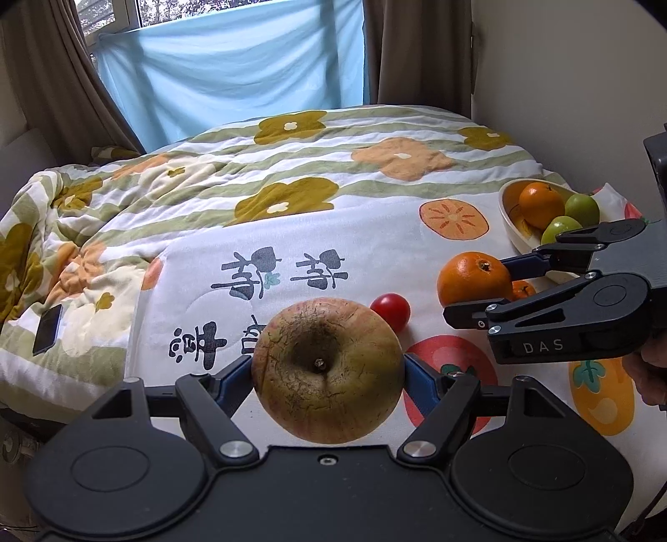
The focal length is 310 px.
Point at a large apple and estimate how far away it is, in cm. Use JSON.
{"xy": [327, 362], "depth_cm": 12.4}
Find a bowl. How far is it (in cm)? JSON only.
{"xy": [508, 202], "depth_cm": 31.5}
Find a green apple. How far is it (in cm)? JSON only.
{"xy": [582, 207], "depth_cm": 27.5}
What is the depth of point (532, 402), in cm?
7.9
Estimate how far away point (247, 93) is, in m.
1.255
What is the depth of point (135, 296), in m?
0.551
